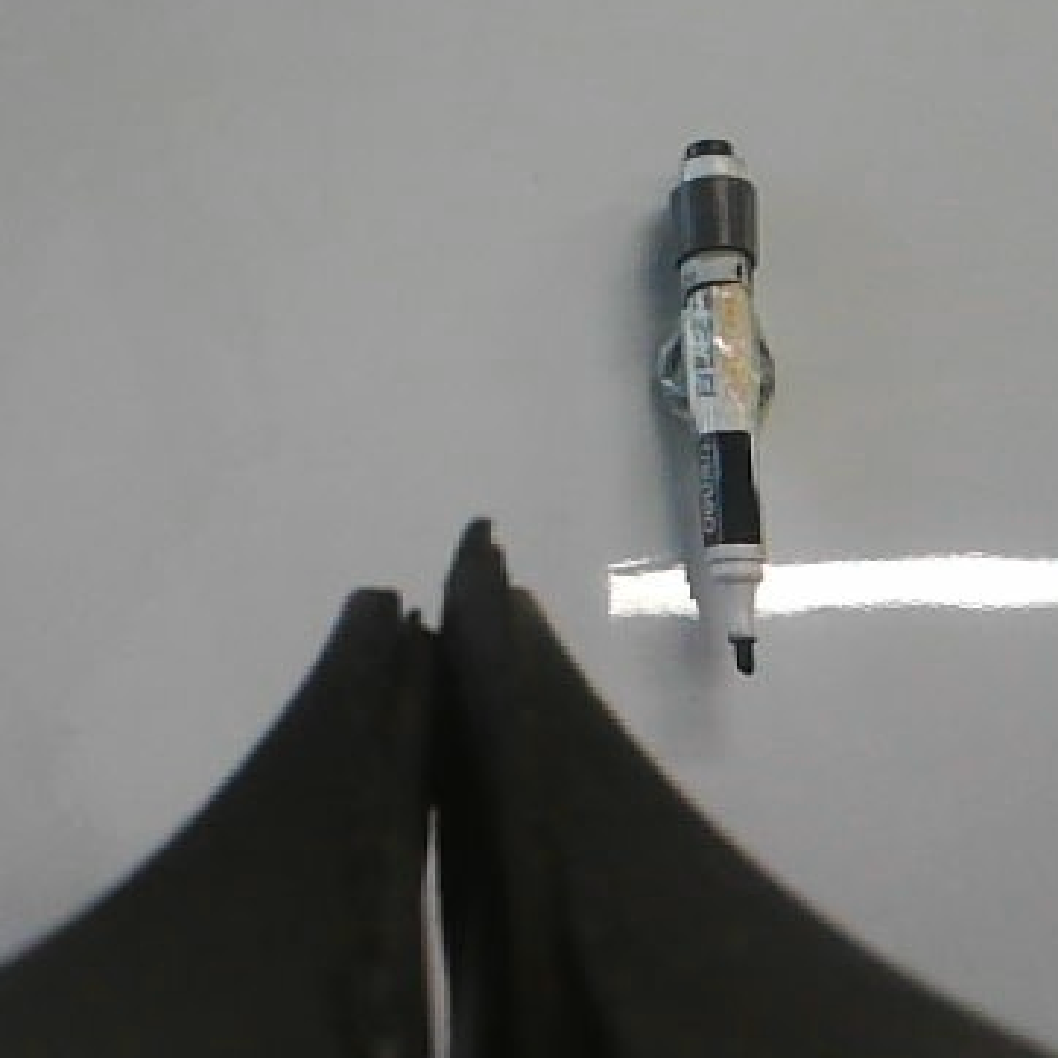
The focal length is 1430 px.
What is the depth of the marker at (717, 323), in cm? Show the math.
Actual span ≈ 12.9 cm
Opposite edges: (711, 141), (728, 640)
Span in the image = √((728 - 711)² + (640 - 141)²) = 499 px
Distance from the camera = focal length · actual span / span in the image = 1430 · 12.9 / 499 = 37.0 cm
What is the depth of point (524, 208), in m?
0.400
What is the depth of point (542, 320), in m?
0.392
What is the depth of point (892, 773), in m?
0.359
